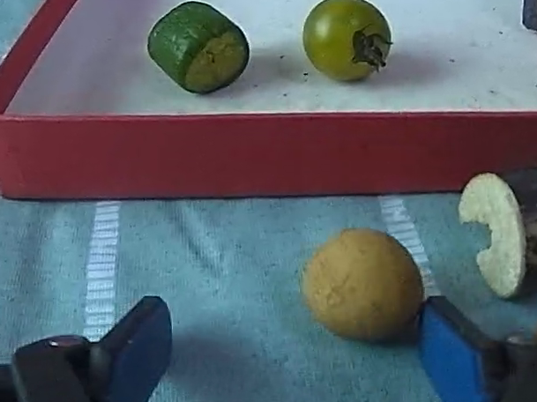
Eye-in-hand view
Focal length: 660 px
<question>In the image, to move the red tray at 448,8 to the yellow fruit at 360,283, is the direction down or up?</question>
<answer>Down</answer>
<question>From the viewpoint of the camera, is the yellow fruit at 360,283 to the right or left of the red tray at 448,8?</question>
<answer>Left</answer>
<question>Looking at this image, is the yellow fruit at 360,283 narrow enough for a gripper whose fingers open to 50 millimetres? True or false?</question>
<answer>True</answer>
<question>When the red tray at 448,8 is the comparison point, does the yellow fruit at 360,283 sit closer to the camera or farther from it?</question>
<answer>Closer</answer>
